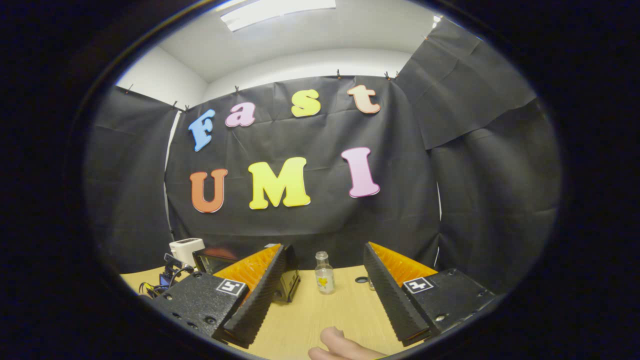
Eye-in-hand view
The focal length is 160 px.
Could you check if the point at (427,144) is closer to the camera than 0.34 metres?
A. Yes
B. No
B
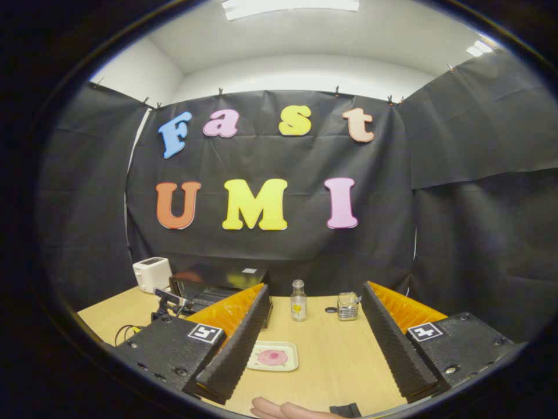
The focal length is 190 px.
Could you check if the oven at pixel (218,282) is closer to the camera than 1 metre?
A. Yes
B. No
A
